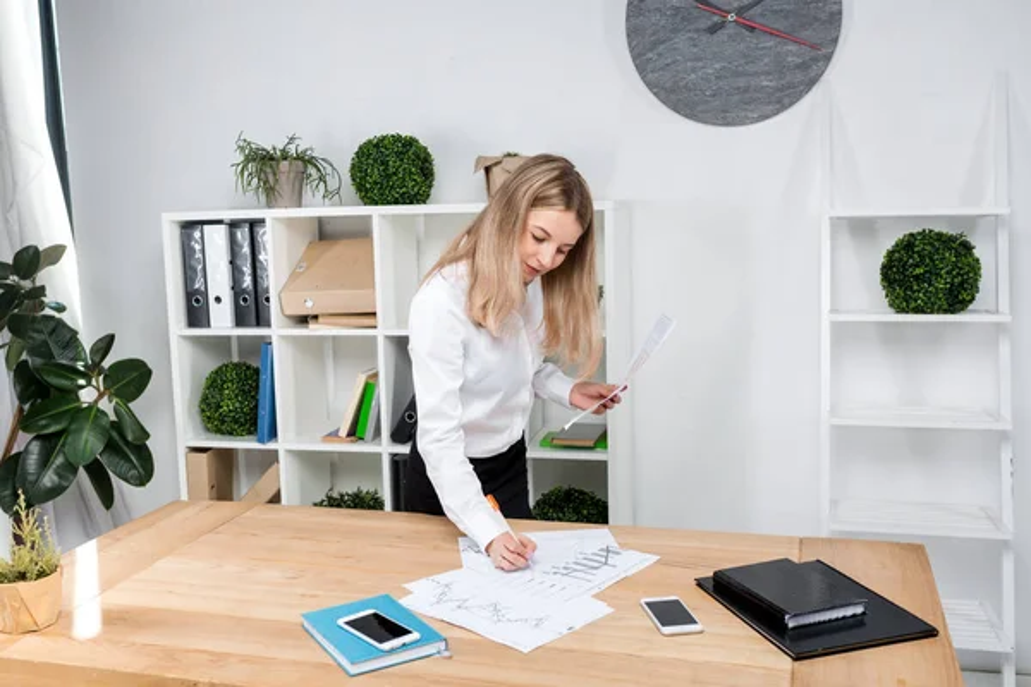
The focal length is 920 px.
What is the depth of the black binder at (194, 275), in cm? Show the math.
Edge pixels: (190, 222), (198, 327)
Physical size ≈ 33.6 cm
Size in pixels = √((198 − 190)² + (327 − 222)²) = 105 px
Distance = focal length × physical size / size in pixels = 920 × 33.6 / 105 = 294.4 cm
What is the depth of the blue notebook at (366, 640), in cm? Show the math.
Edge pixels: (301, 616), (448, 651)
Physical size ≈ 20.8 cm
Size in pixels = √((448 − 301)² + (651 − 616)²) = 151 px
Distance = focal length × physical size / size in pixels = 920 × 20.8 / 151 = 126.7 cm
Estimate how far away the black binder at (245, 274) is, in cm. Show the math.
Edge pixels: (239, 222), (247, 326)
Physical size ≈ 33.2 cm
Size in pixels = √((247 − 239)² + (326 − 222)²) = 104 px
Distance = focal length × physical size / size in pixels = 920 × 33.2 / 104 = 293.7 cm
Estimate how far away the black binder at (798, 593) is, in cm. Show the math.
Edge pixels: (712, 575), (865, 611)
Physical size ≈ 23.2 cm
Size in pixels = √((865 − 712)² + (611 − 575)²) = 157 px
Distance = focal length × physical size / size in pixels = 920 × 23.2 / 157 = 135.9 cm
